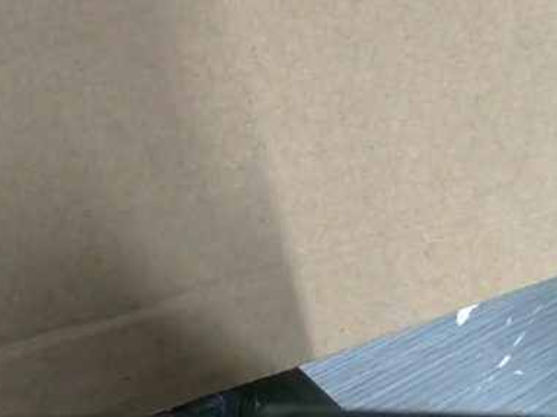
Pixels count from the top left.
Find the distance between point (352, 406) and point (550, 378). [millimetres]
84 mm
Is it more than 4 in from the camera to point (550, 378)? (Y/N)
Y
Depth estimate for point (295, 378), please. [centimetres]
9.8 cm
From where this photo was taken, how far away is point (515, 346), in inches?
7.6 in
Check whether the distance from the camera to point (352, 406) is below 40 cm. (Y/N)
Y
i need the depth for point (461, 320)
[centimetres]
18.2 cm
